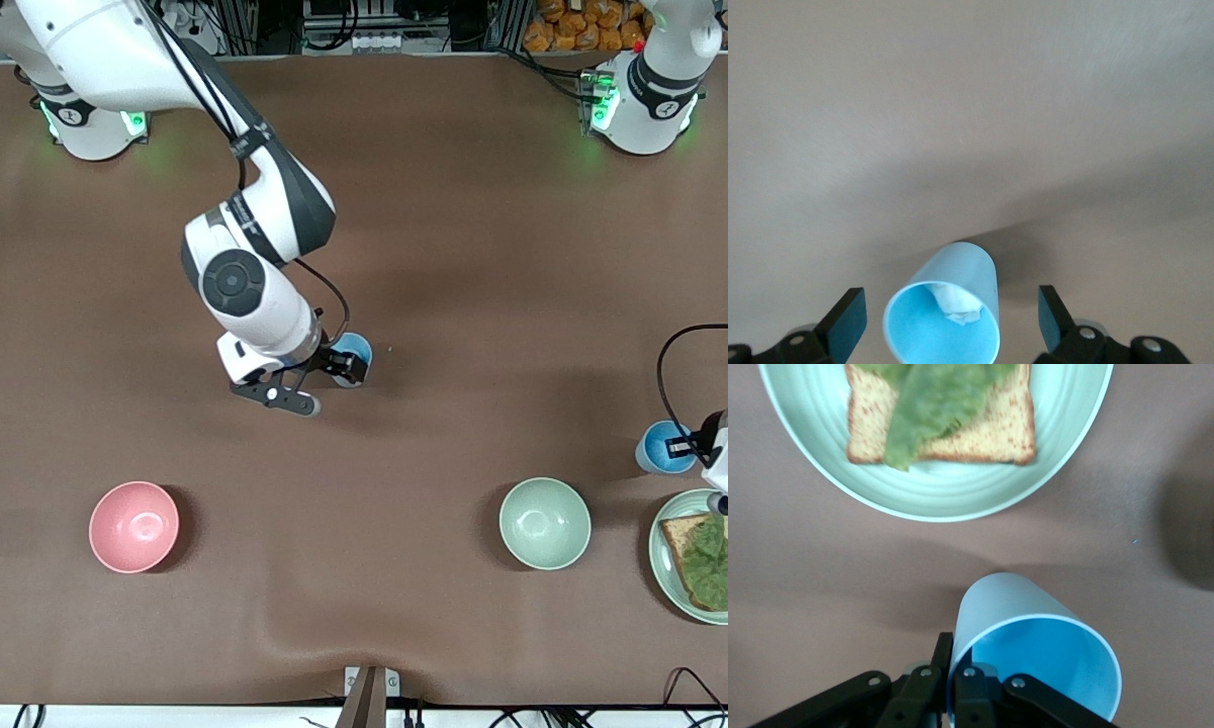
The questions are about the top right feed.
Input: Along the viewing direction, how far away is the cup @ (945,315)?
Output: roughly 0.221 m
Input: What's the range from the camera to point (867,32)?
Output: roughly 0.229 m
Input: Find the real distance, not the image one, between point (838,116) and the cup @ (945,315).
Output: roughly 0.186 m
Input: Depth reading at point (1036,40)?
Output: roughly 0.212 m
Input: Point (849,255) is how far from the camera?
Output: roughly 0.281 m
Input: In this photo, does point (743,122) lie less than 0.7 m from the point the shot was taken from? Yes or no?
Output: yes
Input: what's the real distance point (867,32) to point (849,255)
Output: roughly 0.199 m
